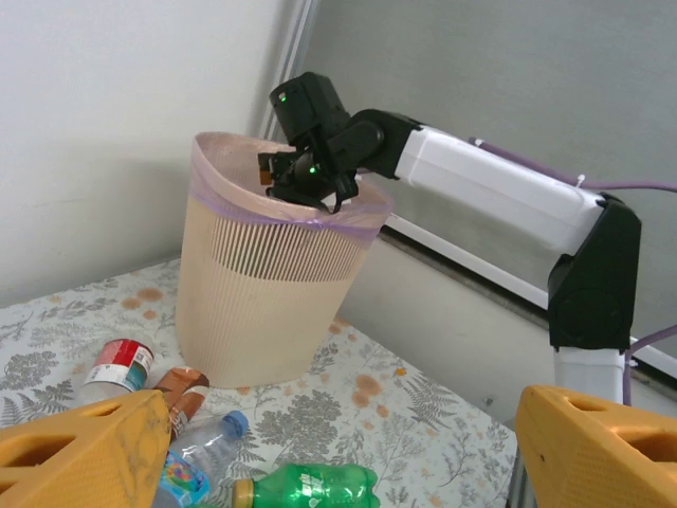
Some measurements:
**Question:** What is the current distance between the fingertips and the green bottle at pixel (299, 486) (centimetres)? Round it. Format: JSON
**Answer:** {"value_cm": 40}

